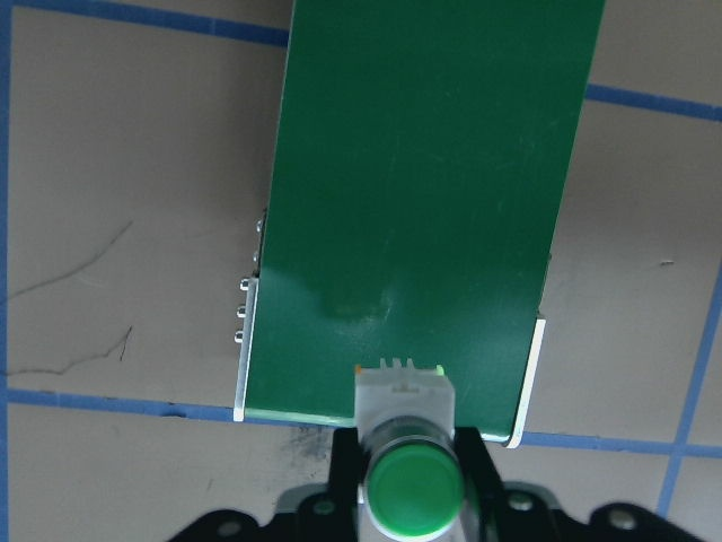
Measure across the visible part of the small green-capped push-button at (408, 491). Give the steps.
Actual span ≈ 2.5 cm
Opposite edges: (367, 491), (463, 491)
Span in pixels = 463 - 367 = 96 px
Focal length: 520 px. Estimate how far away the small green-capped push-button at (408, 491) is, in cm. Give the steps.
Distance from the camera = focal length × actual span / span in pixels = 520 × 2.5 / 96 = 13.5 cm
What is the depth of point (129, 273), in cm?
33.1
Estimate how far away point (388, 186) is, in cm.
26.2
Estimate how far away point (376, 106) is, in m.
0.26
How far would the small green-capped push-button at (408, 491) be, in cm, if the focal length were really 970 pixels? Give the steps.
Distance from the camera = focal length × actual span / span in pixels = 970 × 2.5 / 96 = 25.3 cm
